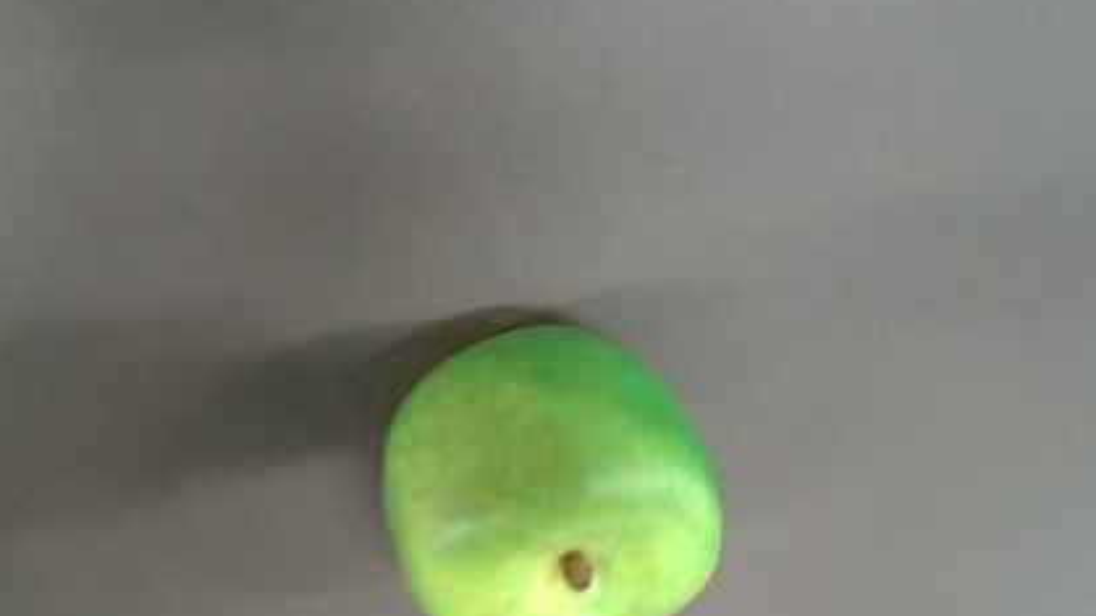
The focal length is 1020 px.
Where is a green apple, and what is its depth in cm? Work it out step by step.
Location: (549, 483)
Edge pixels: (403, 568), (689, 425)
Apparent size = √((689 - 403)² + (568 - 425)²) = 320 px
True size ≈ 7.3 cm
Depth = focal length × true size / apparent size = 1020 × 7.3 / 320 = 23.3 cm
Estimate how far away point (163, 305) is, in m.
0.258
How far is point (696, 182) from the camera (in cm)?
25.8
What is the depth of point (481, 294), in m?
0.266
